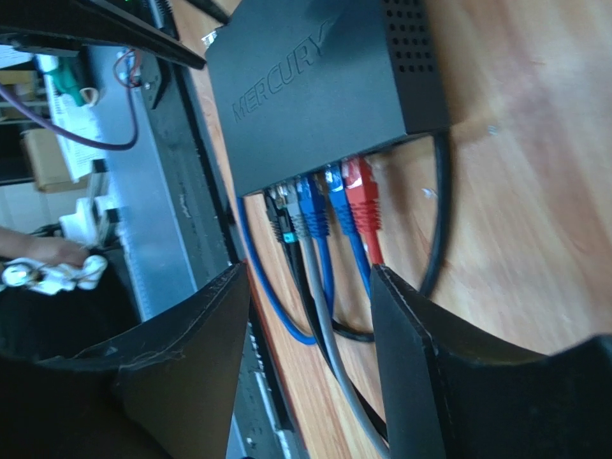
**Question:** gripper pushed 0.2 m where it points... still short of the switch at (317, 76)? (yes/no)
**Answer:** no

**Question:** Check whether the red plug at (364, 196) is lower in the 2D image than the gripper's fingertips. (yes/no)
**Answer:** No.

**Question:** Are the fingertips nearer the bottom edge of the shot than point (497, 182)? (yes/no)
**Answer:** Yes.

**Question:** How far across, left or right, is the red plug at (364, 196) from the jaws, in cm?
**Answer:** Approximately 2.5 cm right.

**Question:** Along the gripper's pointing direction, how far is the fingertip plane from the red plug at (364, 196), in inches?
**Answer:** About 1.7 in along the axis.

